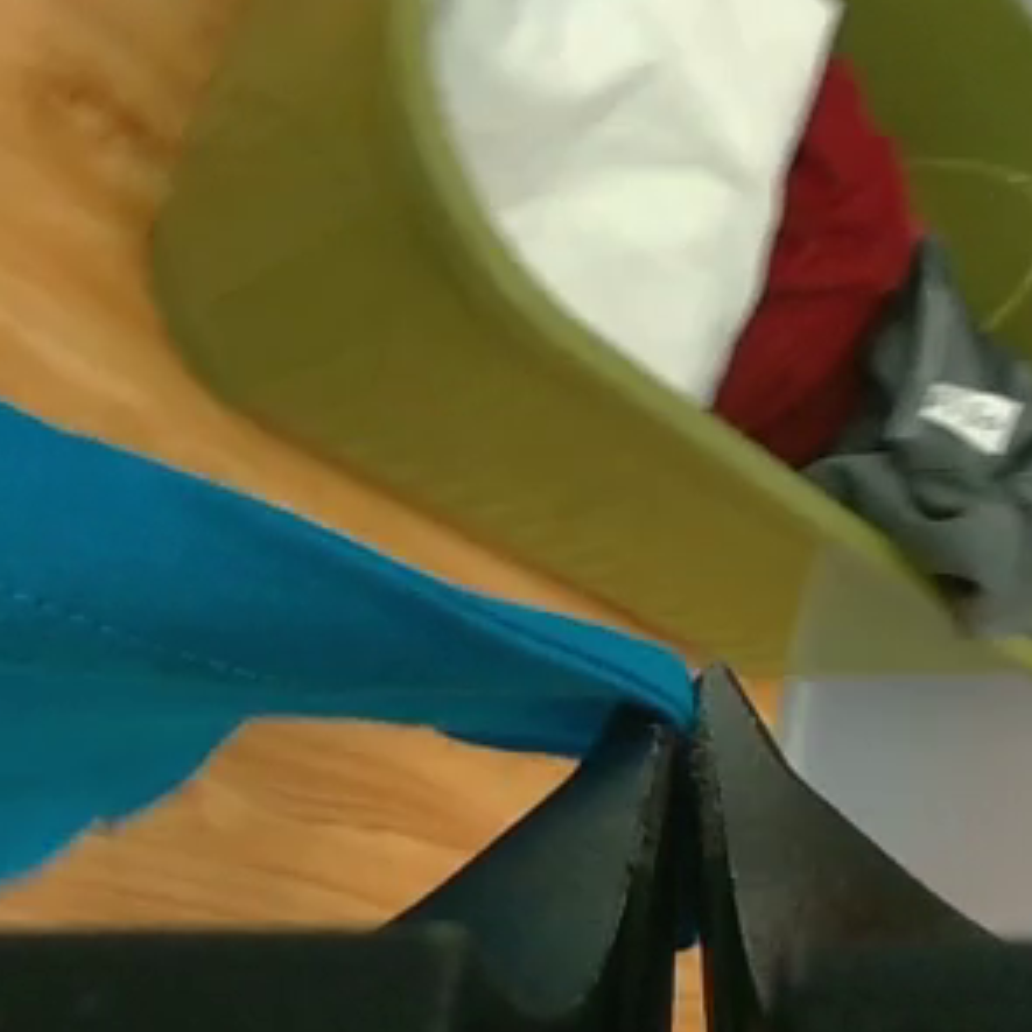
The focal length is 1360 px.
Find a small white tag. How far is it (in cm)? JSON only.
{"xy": [981, 421], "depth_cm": 48.8}
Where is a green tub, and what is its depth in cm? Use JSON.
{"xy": [337, 281], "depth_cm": 34.7}
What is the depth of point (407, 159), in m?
0.301
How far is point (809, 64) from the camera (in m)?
0.491
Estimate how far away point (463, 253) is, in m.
0.305
